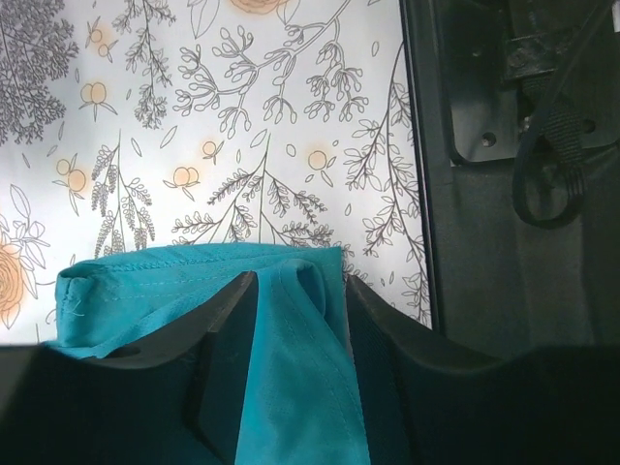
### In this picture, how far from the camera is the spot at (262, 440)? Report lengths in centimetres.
16.9 cm

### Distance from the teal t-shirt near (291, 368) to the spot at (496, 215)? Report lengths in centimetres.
11.5 cm

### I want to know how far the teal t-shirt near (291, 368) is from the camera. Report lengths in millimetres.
168 mm

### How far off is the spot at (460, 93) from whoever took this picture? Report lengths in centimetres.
16.9 cm

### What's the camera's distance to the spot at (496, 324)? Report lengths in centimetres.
17.1 cm

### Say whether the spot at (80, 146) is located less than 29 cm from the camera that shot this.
yes

